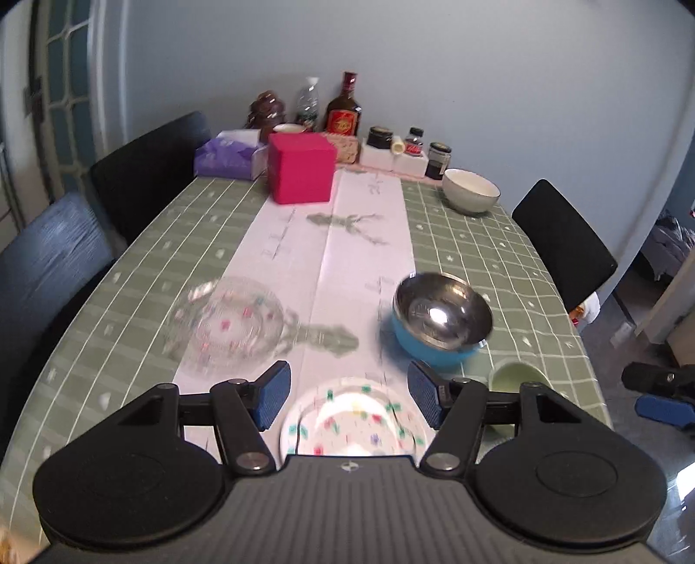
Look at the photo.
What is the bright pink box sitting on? The table
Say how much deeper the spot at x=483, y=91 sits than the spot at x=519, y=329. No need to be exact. roughly 27 cm
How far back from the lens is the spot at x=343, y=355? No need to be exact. roughly 38 cm
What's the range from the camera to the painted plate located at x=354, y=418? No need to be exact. roughly 32 cm
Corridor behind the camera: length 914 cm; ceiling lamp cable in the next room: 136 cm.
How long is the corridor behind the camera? 914 cm
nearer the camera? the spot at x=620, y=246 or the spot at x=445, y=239 the spot at x=445, y=239
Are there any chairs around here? Yes, there are dark chairs on both sides.
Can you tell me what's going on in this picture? A black two-fingered gripper faces a dining table set with bowls and a colourfully spotted plate, with bottles, jars and boxes gathered at the far end against a wall.
